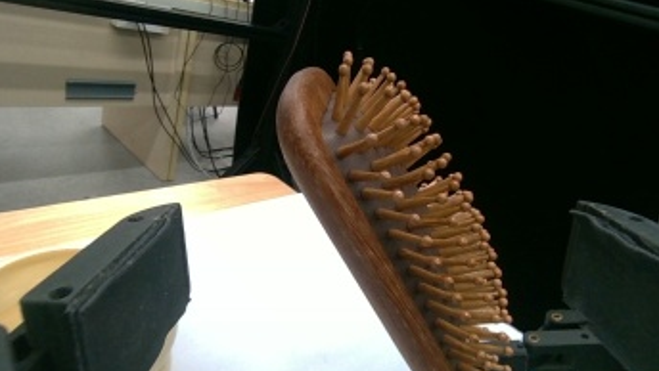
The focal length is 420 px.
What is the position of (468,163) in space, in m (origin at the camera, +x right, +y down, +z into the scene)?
(0.412, -0.065, 1.234)

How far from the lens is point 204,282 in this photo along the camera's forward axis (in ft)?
1.24

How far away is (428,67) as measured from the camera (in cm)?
127.6

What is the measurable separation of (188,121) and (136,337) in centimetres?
166.4

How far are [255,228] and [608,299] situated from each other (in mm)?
423

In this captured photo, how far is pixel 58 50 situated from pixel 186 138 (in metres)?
0.54

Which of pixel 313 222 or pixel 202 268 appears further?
pixel 313 222

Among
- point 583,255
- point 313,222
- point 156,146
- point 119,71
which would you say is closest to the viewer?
point 583,255

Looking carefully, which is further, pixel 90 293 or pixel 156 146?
pixel 156 146

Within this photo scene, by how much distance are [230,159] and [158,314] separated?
5.961 ft

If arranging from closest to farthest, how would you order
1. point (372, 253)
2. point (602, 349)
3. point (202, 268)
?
point (372, 253)
point (602, 349)
point (202, 268)

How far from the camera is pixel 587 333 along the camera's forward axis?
0.20 meters

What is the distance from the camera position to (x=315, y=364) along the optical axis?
0.33m

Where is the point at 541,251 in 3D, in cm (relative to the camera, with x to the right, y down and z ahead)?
(57.2, 17.9, 111.4)

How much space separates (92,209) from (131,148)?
59.59 inches

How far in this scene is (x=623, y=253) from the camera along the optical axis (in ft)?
0.25

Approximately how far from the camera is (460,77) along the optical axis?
1.21 meters

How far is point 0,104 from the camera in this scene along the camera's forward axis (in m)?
1.19

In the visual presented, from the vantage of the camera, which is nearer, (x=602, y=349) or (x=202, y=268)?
(x=602, y=349)

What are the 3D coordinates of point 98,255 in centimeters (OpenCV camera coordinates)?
(-4.0, 1.2, 7.1)

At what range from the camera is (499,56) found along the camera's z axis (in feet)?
3.65

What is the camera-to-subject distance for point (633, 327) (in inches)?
2.98

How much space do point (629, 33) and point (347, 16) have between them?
81.1 cm
